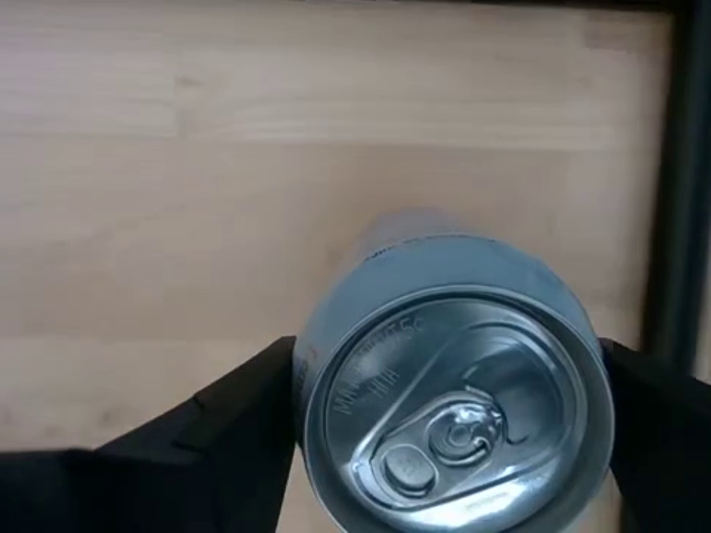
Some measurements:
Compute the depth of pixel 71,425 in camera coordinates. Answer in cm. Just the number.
24.8
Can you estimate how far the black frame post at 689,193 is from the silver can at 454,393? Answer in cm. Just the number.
19.0
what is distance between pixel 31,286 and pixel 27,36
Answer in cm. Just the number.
11.0
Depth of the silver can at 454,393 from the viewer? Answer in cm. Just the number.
8.2
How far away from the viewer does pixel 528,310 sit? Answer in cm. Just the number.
7.9
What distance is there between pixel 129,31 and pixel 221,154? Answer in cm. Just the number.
6.3
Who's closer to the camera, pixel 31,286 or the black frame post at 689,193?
black frame post at 689,193
